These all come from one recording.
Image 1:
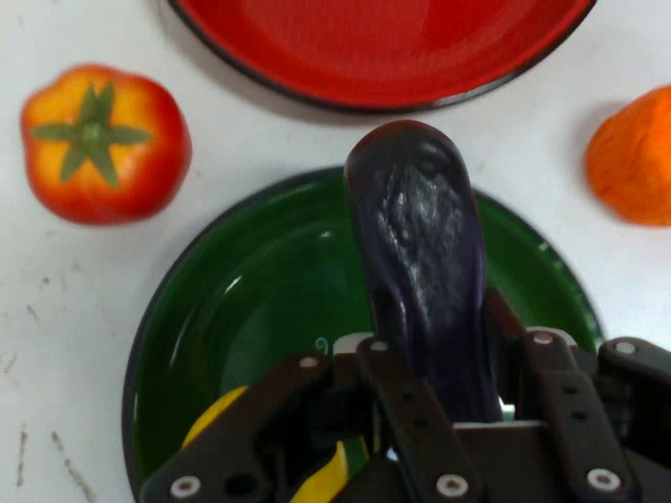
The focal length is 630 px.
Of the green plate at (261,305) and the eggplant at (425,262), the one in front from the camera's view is the eggplant.
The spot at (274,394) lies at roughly 131mm from the camera.
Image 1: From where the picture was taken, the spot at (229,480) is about 103mm away.
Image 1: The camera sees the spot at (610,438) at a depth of 103mm.
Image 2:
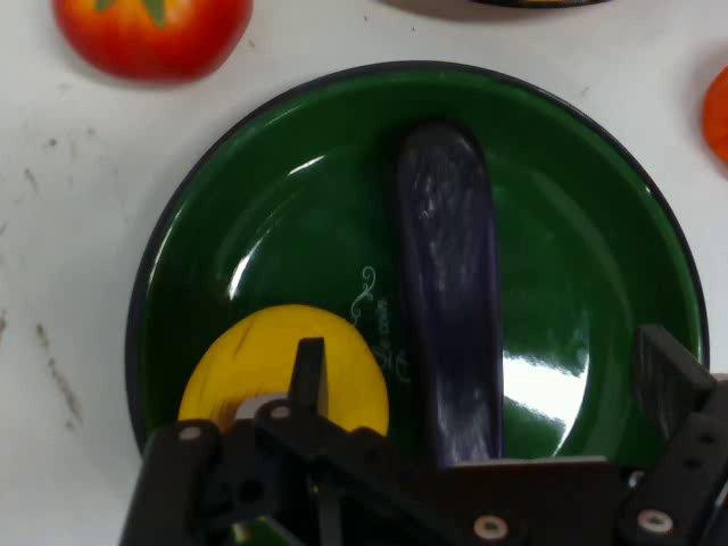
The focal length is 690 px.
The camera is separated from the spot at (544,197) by 286mm.
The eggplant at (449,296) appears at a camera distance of 251mm.
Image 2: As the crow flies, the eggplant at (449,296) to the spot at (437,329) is 13mm.
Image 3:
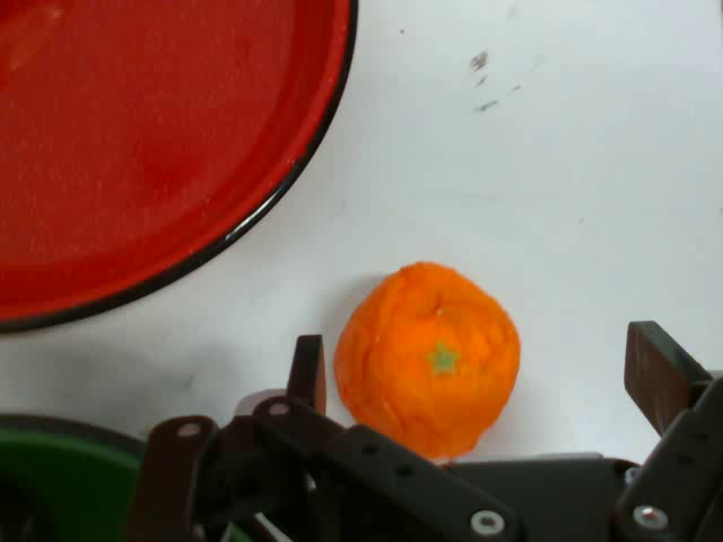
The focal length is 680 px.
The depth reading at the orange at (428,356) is 200mm.
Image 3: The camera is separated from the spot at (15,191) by 245mm.
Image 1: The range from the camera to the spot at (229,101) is 321mm.
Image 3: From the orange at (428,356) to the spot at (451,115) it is 114mm.
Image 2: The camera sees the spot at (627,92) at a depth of 298mm.
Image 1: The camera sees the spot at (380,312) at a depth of 186mm.
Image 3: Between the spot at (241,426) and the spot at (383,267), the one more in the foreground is the spot at (241,426).
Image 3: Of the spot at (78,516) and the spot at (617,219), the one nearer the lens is the spot at (78,516).
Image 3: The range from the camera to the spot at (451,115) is 272mm.
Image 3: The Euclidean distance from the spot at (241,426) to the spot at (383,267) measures 126mm.
